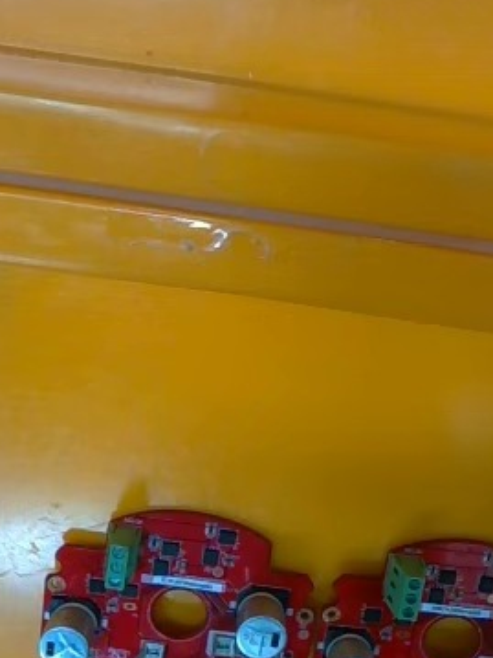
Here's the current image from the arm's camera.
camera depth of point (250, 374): 21.7 centimetres.
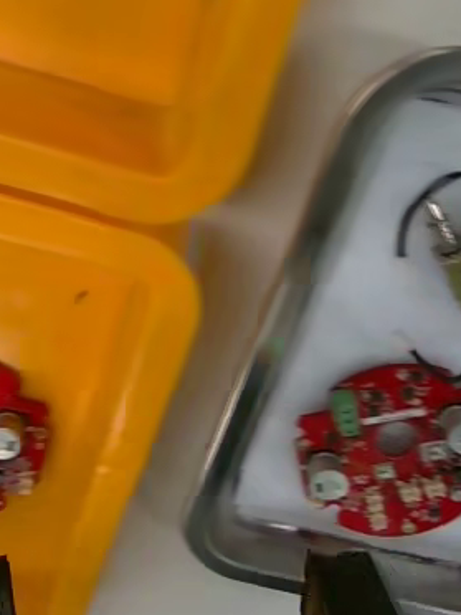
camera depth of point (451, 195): 26.1 centimetres.
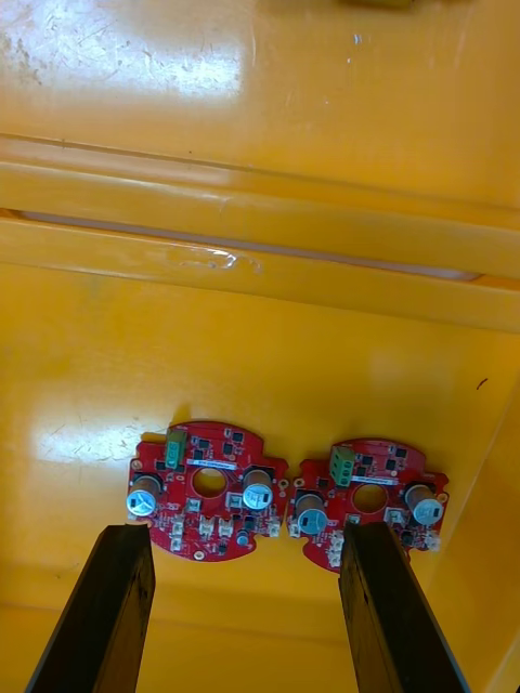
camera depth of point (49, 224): 13.5 centimetres.
